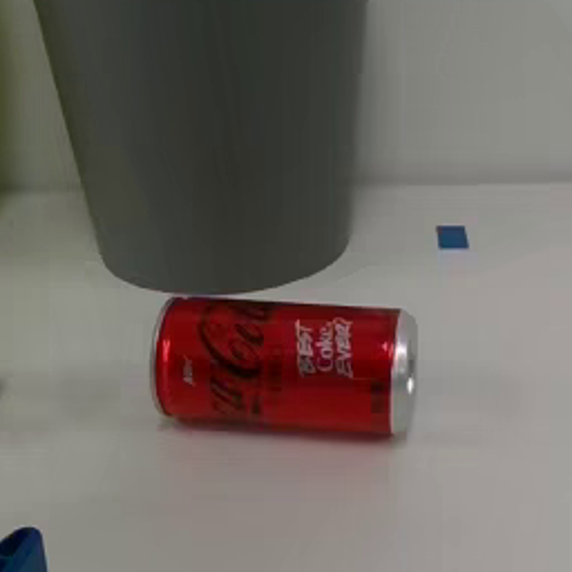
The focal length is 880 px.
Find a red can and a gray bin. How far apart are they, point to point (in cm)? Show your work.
Red can: pixel (202, 360), depth ≈ 35.4 cm
Gray bin: pixel (204, 52), depth ≈ 42.5 cm
Gap across the image ≈ 14.4 cm
Depth gap = 42.5 - 35.4 = 7.1 cm
Distance = sqrt(gap across the image^2 + depth gap^2) = sqrt(14.4^2 + 7.1^2) = 16.1 cm
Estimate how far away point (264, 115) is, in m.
0.454
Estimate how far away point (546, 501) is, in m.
0.336
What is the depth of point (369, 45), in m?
0.612
